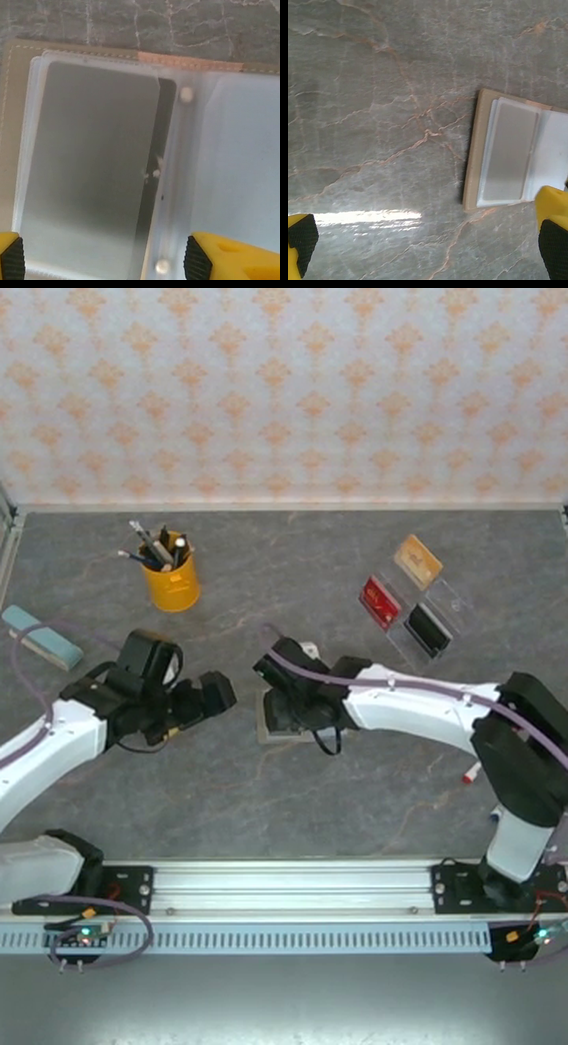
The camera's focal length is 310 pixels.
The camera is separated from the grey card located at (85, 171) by 13.0 centimetres.
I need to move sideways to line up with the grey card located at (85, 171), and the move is 0.8 centimetres to the left.
